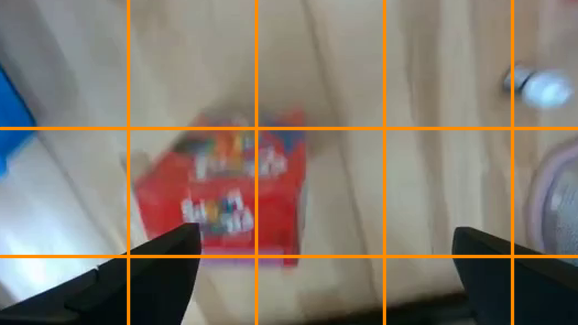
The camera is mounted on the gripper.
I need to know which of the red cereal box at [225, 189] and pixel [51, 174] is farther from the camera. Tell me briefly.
That would be pixel [51, 174].
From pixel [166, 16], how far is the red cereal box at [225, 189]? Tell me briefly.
Somewhere around 14.2 cm.
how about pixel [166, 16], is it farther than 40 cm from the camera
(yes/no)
no
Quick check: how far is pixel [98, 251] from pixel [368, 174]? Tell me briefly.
Estimated: 23.7 cm.
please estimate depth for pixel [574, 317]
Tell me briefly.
I'd estimate 6.3 cm.
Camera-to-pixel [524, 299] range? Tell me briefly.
Around 7.6 cm.
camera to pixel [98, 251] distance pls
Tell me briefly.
30.5 cm from the camera.
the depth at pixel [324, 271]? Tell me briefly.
It's 30.9 cm away.
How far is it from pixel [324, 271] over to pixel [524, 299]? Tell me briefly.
It's about 24.3 cm.
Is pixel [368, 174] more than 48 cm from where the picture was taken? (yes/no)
no
